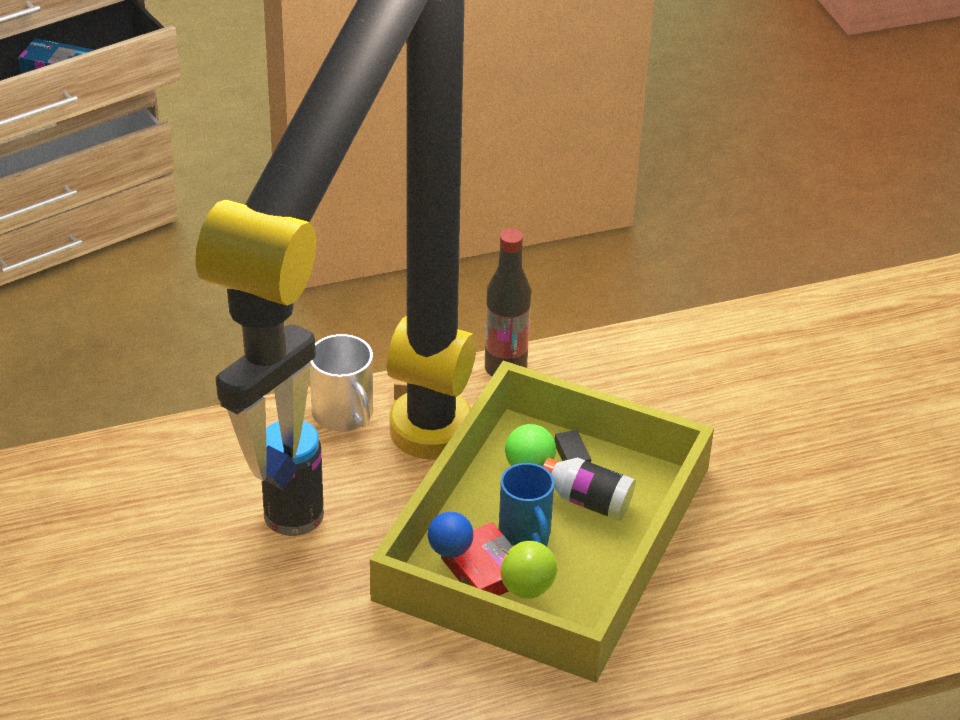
Operator: How far away from the viewer does the cube seen at <279, 468> sit? Answer in centimeters.
Robot: 216 centimetres
Operator: depth of the ball seen at <530, 445>
Answer in centimeters.
Robot: 260 centimetres
Operator: Say the depth of the bottle seen at <592, 486>. Answer in centimeters.
Robot: 256 centimetres
Operator: Camera-to-spot at <635, 435> range? Answer in centimeters.
Robot: 267 centimetres
Operator: Compute the norm of the vector from the ball seen at <530, 445> to the cube seen at <279, 468>. Answer in centimeters.
Robot: 53 centimetres
